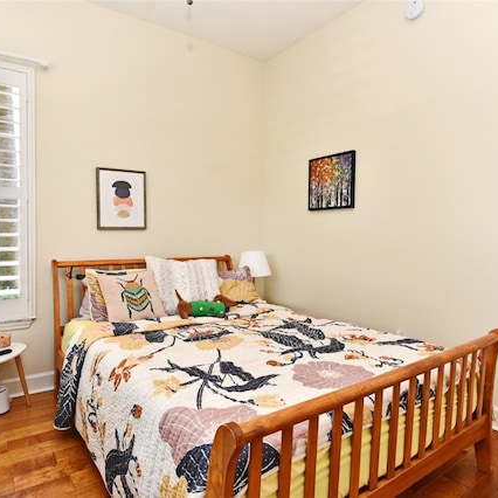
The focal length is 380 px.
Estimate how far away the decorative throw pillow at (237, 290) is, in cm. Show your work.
Endpoints: (219, 289), (258, 292)
Actual size: about 32.4 cm
Size in the image = sqrt((258 - 219)^2 + (292 - 289)^2) = 39 px
Distance = focal length * actual size / size in the image = 380 * 32.4 / 39 = 315.7 cm
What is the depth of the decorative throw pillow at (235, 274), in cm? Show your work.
Endpoints: (218, 274), (252, 277)
Actual size: about 29.8 cm
Size in the image = sqrt((252 - 218)^2 + (277 - 274)^2) = 34 px
Distance = focal length * actual size / size in the image = 380 * 29.8 / 34 = 333.1 cm
